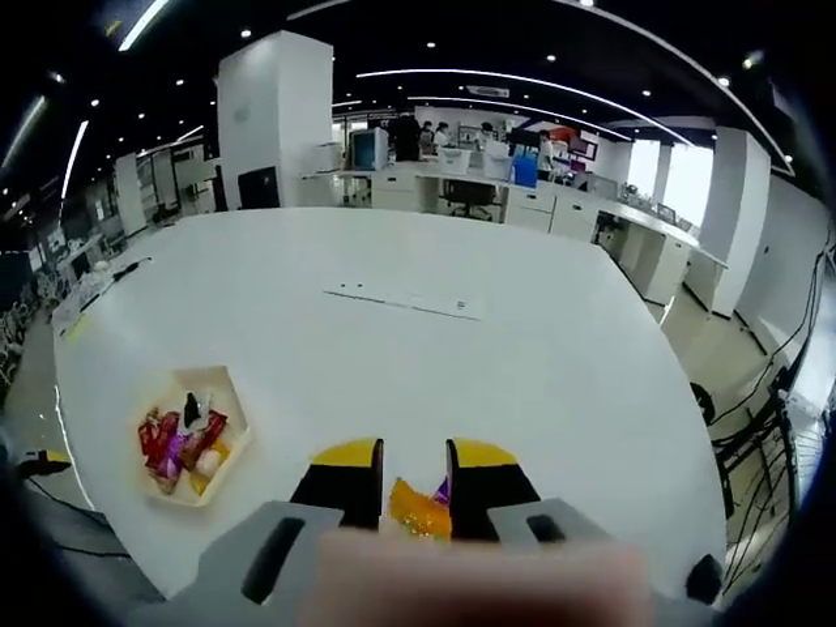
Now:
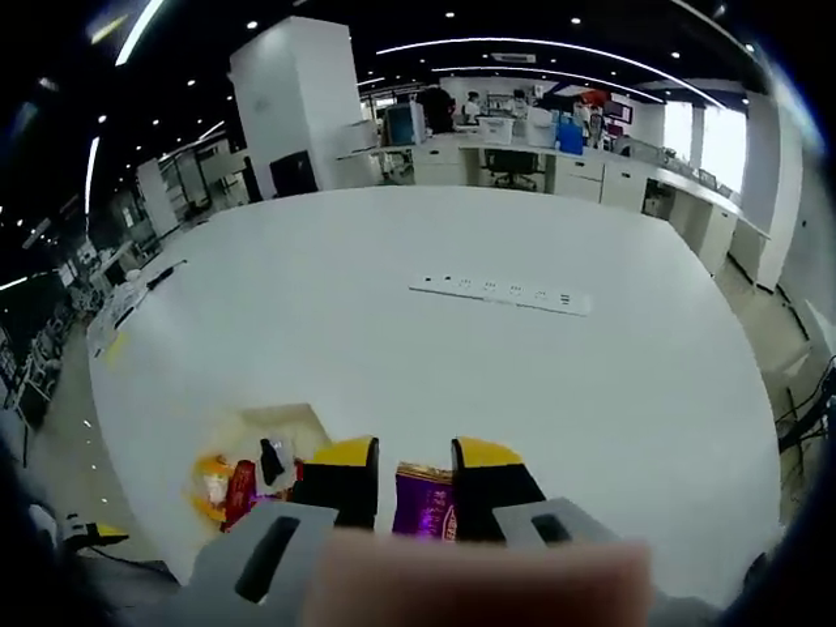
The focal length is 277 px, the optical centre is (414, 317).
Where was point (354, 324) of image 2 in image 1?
[276, 316]
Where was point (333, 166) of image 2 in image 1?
[297, 184]
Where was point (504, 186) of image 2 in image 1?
[460, 215]
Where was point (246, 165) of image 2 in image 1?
[216, 173]
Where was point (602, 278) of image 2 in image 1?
[507, 290]
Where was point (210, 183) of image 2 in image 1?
[182, 187]
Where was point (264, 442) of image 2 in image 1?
[190, 395]
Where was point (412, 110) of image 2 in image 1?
[375, 136]
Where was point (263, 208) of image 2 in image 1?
[226, 218]
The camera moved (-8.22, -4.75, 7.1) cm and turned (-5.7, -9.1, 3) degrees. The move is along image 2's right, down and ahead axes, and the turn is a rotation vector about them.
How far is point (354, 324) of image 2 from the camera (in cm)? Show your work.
In image 1: (276, 316)
Lens distortion: too large to triangulate
Estimated depth ≈ 40.7 cm
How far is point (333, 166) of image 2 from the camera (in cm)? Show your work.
In image 1: (297, 184)
Lens distortion: too large to triangulate
Estimated depth ≈ 257.6 cm
